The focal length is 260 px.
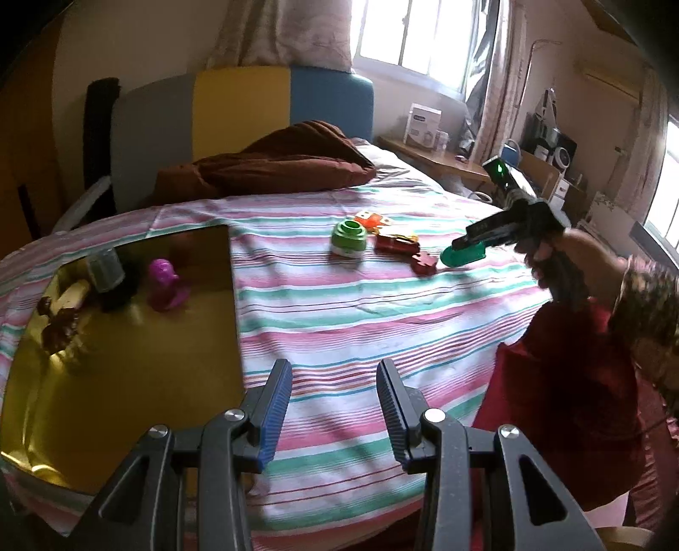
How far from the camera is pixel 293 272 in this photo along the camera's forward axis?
32.0cm

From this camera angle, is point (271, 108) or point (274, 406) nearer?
point (274, 406)

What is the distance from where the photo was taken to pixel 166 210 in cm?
41.5

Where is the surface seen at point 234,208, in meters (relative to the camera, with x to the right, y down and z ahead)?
(-0.180, -0.158, 0.432)

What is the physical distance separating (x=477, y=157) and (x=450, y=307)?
1598 millimetres

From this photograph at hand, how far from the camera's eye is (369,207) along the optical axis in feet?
1.671

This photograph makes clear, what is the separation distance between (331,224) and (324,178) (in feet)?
0.481

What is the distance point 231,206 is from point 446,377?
437mm

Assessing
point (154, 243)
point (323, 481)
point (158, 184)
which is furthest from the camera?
point (158, 184)

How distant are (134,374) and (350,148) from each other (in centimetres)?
61.0

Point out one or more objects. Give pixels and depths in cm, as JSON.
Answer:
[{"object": "gold-lined box", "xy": [127, 352], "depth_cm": 20.1}]

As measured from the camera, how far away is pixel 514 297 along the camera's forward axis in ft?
1.167

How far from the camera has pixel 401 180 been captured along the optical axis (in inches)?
26.54

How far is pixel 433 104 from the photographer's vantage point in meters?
1.223

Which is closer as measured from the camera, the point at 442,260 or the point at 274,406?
the point at 274,406

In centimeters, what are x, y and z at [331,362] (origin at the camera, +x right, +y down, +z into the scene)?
(-0.3, 6.0, 23.0)

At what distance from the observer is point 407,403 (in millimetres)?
85

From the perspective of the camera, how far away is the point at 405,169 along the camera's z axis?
0.741m
